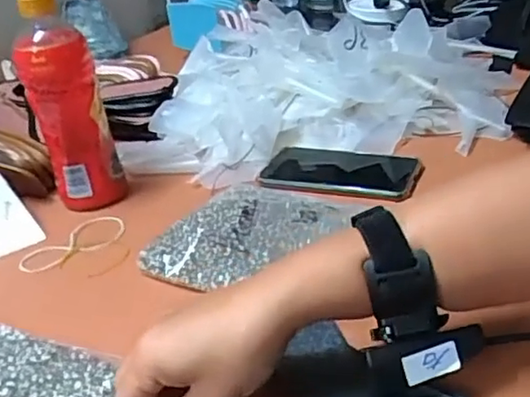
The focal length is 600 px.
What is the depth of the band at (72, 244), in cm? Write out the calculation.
Edge pixels: (17, 265), (124, 223)
Physical size ≈ 10.7 cm
Apparent size = √((124 - 17)² + (265 - 223)²) = 115 px
Distance = focal length × physical size / apparent size = 600 × 10.7 / 115 = 55.8 cm
